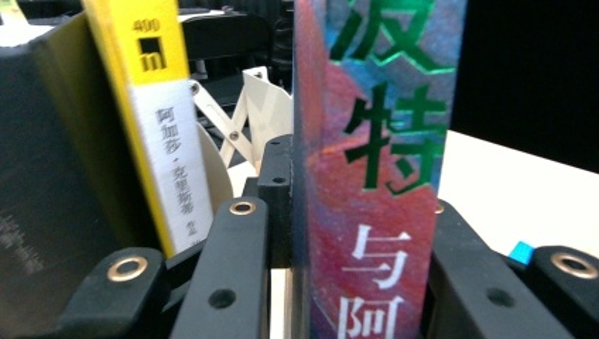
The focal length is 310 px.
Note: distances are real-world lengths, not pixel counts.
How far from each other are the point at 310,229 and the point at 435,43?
3.6cm

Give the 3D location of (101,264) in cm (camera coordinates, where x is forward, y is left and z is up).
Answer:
(6.1, 4.0, -1.9)

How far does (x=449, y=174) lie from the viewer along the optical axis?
399mm

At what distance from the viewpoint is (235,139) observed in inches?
11.76

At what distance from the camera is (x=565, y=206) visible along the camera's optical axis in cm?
34.1

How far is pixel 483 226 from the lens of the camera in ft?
1.032

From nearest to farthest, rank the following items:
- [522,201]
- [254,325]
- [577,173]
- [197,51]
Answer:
[254,325] → [522,201] → [577,173] → [197,51]

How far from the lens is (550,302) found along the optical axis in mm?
59

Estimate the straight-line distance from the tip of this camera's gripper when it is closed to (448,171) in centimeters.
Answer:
34.8

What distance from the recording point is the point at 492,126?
0.601 m

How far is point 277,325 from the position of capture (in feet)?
0.747

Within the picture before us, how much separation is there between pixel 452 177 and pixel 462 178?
0.012m

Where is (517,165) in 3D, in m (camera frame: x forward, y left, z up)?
(0.414, -0.297, 0.005)

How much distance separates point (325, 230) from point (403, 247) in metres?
0.015

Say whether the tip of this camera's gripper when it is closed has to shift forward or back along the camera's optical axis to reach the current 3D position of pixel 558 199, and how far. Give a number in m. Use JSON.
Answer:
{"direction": "forward", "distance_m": 0.239}

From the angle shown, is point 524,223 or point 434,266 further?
point 524,223

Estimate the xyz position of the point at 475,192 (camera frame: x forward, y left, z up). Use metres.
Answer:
(0.364, -0.210, -0.028)

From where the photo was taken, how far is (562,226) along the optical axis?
0.313m

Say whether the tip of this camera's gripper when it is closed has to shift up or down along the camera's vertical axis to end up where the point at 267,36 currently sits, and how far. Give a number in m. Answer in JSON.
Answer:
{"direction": "up", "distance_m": 0.613}

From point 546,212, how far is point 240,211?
1.252 ft

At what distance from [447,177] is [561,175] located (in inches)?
5.90

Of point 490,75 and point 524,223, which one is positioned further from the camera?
point 490,75

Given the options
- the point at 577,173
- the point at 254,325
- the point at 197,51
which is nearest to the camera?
the point at 254,325

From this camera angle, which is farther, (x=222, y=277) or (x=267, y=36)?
(x=267, y=36)

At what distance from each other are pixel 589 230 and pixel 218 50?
130.2 cm

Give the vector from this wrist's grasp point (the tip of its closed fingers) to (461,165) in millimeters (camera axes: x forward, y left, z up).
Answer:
(304, -210, 7)

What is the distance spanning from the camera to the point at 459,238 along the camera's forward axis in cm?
6.9
